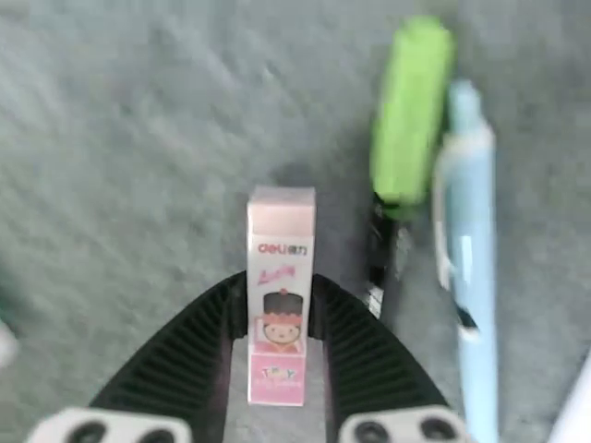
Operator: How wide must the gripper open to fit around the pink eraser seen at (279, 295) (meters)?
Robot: 0.017 meters
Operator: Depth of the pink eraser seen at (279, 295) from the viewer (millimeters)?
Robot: 113 millimeters
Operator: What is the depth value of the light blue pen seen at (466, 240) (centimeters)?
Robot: 11.8 centimeters
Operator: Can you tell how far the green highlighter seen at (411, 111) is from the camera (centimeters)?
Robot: 10.3 centimeters
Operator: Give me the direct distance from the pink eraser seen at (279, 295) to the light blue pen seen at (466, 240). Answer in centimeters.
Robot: 5.5 centimeters
